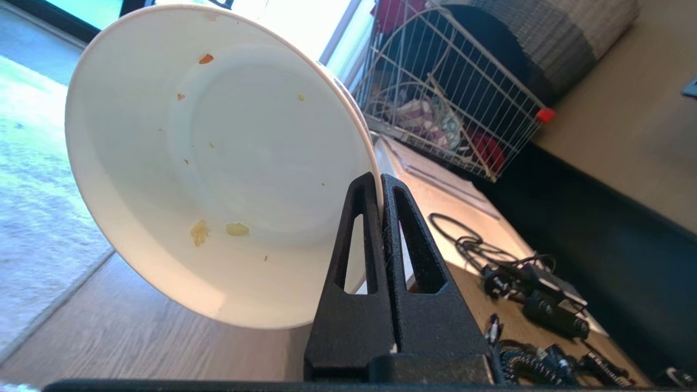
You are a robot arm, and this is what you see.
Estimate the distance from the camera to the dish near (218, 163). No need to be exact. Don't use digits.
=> seventeen centimetres
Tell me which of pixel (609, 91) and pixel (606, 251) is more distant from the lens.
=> pixel (609, 91)
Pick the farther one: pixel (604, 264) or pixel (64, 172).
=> pixel (64, 172)
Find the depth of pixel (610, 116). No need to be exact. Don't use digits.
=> seventy-seven centimetres
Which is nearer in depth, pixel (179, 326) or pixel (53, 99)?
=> pixel (179, 326)
